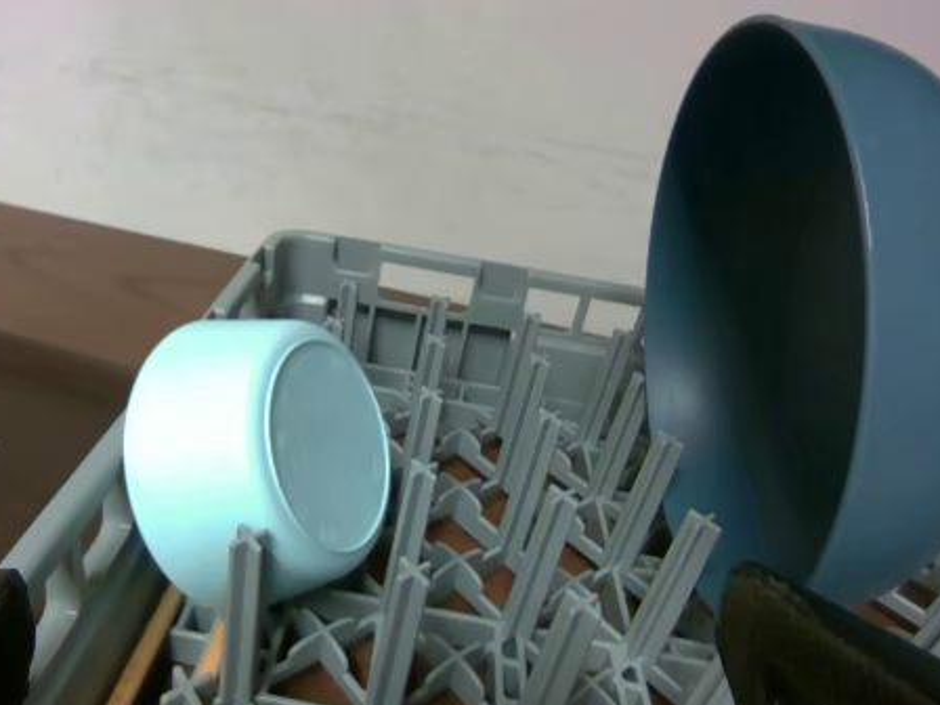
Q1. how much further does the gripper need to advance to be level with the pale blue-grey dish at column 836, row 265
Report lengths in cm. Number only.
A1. 17.6

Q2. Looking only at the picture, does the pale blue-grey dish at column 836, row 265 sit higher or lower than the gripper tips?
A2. higher

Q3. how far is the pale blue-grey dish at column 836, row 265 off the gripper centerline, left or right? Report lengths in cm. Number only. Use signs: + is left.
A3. -17.2

